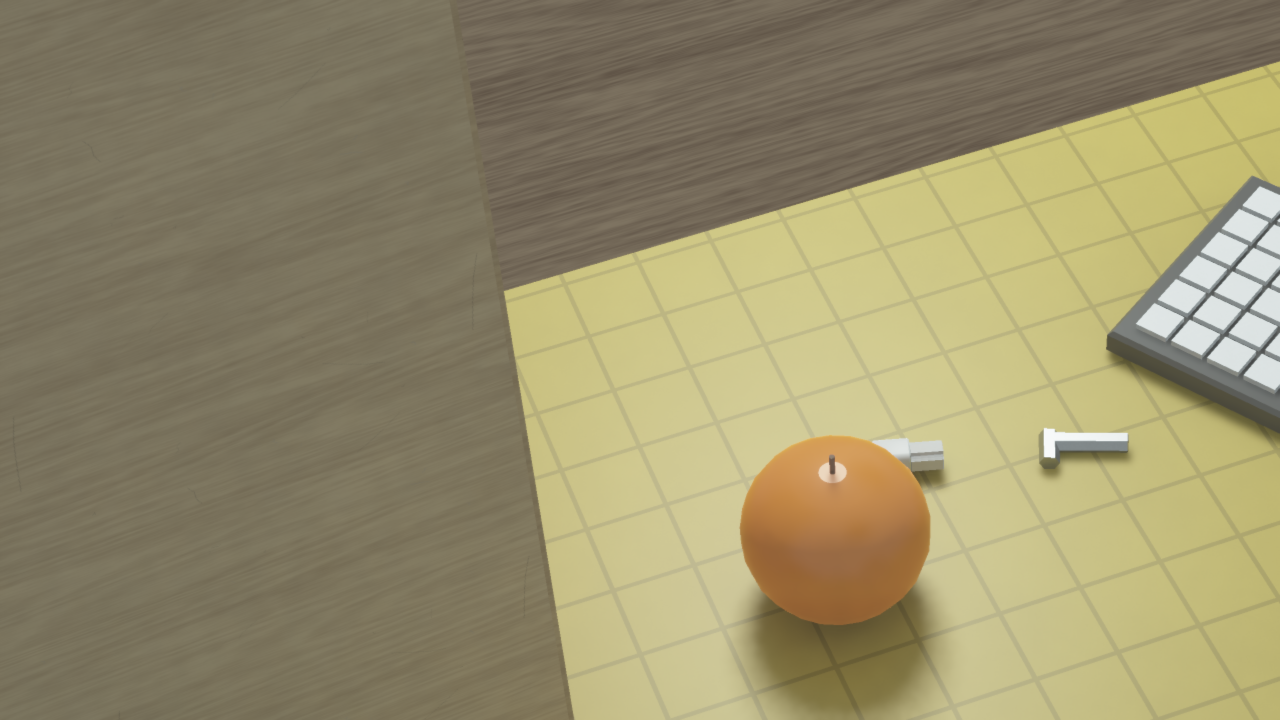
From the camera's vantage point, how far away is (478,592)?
110.3cm

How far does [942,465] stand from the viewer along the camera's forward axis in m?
1.291

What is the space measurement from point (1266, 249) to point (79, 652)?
613 mm

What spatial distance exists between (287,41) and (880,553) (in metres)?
0.413

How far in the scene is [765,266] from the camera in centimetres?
139.6

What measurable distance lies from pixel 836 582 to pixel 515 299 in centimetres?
27.4

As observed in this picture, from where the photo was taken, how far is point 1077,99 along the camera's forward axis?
2.738 meters

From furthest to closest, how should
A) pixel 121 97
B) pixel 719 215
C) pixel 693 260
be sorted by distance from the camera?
1. pixel 719 215
2. pixel 693 260
3. pixel 121 97

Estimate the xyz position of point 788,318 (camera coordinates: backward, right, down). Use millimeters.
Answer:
(-1370, 71, -20)

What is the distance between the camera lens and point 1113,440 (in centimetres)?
129.1

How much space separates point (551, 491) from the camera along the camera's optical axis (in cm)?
130.8

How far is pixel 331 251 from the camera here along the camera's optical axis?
95.3 cm

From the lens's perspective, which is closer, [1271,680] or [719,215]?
[1271,680]

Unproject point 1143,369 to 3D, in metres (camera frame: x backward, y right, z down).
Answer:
(-1.330, 0.234, 0.004)

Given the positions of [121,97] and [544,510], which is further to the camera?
[544,510]

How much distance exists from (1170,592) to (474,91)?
166.4 centimetres

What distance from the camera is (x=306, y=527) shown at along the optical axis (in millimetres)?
1039

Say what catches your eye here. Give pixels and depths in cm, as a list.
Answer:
- hex key [1078,444]: 129.3 cm
